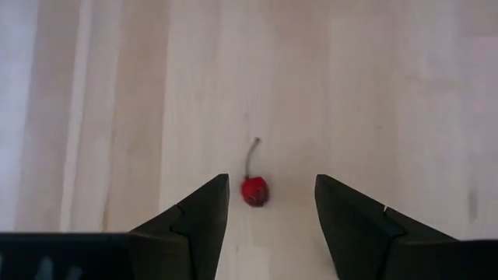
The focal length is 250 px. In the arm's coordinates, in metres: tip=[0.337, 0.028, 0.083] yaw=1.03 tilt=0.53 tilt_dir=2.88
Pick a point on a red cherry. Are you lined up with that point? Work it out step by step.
Red cherry: pixel (254, 190)
Spot straight below the gripper: (283, 184)
Gap right in the picture ~ -0.019 m
Gap up in the picture ~ -0.005 m
Picture right, in the arm's axes = (cos(yaw), sin(yaw)) = (cos(1.03), sin(1.03)) = (0.515, 0.857)
Picture up, in the arm's axes = (-sin(yaw), cos(yaw)) = (-0.857, 0.515)
Move = gap right * picture right + gap up * picture up = -0.019 * (0.515, 0.857) + (-0.005) * (-0.857, 0.515) = (-0.006, -0.019) m
Target = tip + move = (0.337, 0.028) + (-0.006, -0.019) = (0.331, 0.009) m
Length of the move = sqrt((-0.006)**2 + (-0.019)**2) = 0.01992 m
Lined up (within 0.02 m)? 0.01992 < 0.02, so yes
